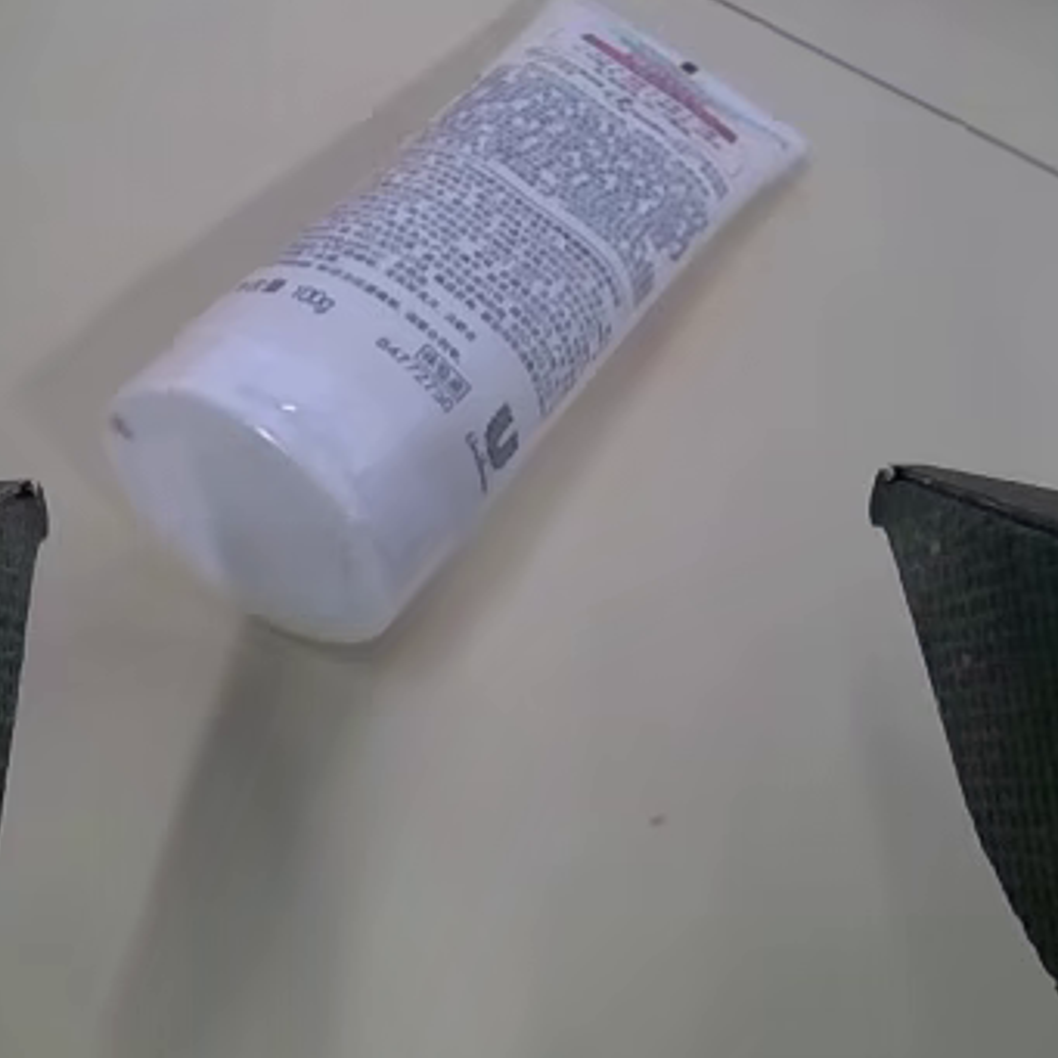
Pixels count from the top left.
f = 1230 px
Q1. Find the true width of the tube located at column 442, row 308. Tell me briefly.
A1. Maybe 1.5 in.

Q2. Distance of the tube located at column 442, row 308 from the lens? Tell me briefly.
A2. Roughly 5.8 in from the viewpoint.

